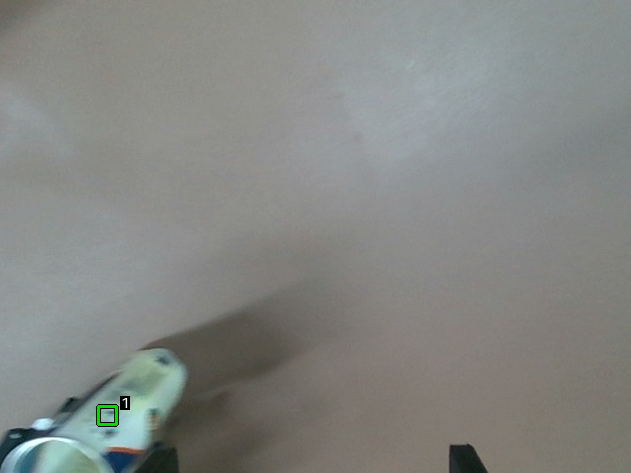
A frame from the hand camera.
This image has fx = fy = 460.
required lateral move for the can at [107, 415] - left
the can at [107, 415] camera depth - 373mm
